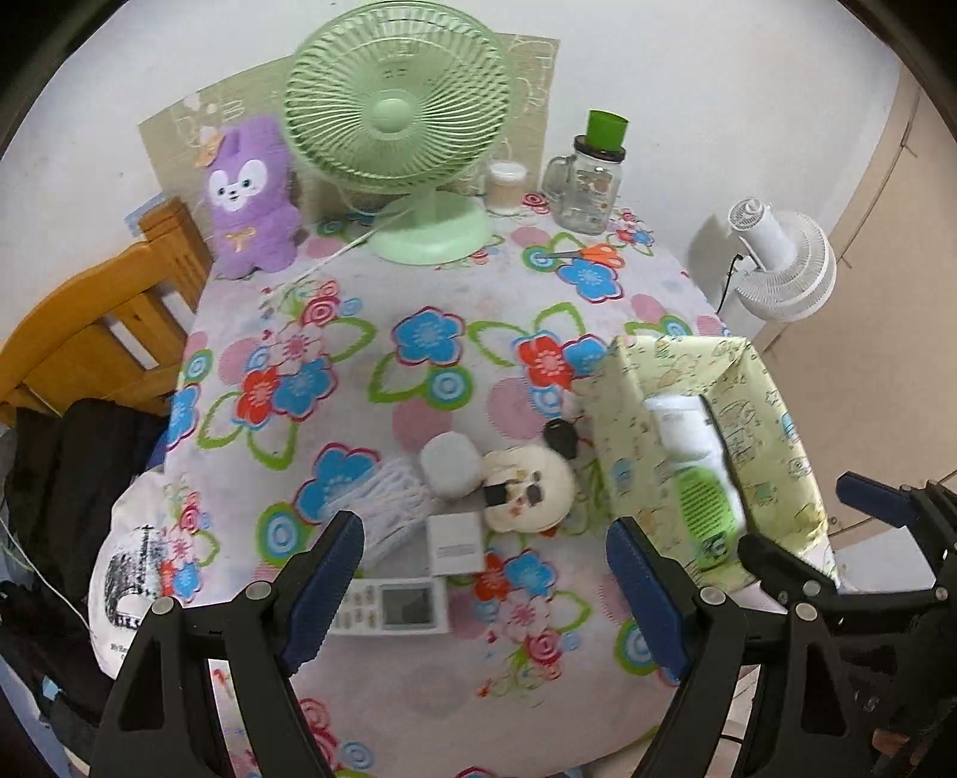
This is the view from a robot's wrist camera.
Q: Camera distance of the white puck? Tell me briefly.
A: Close to 28.9 cm.
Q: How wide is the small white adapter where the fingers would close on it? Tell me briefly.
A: roughly 4.1 cm
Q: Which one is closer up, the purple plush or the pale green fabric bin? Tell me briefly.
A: The pale green fabric bin is nearer.
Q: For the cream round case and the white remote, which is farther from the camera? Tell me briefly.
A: The cream round case, by depth.
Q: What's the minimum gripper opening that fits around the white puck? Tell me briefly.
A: Around 4.8 cm, I'd say.
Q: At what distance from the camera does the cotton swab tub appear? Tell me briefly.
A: Estimated at 44.8 cm.
